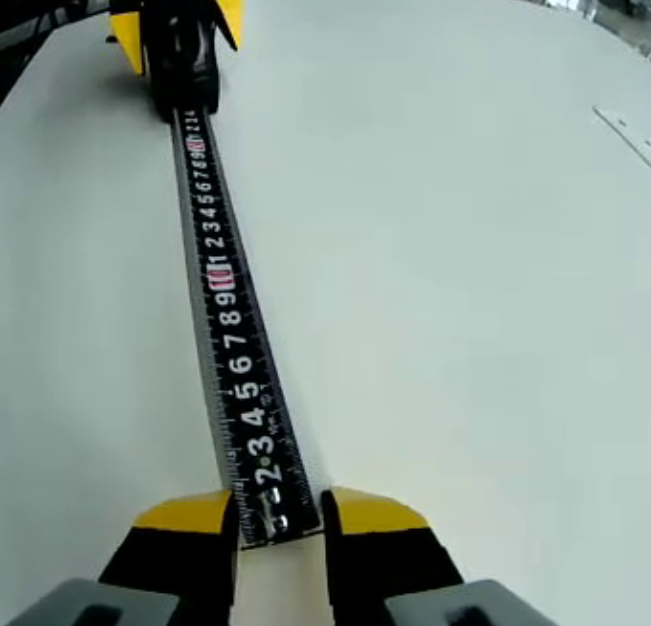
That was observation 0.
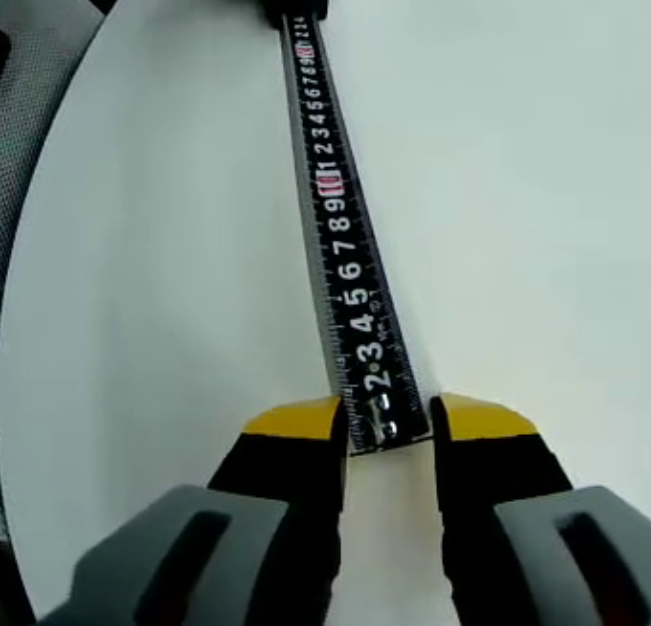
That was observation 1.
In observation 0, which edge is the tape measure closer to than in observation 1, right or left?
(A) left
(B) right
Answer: A
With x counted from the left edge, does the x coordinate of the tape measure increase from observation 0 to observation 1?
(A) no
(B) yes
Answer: B
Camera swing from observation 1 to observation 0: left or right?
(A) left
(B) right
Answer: B
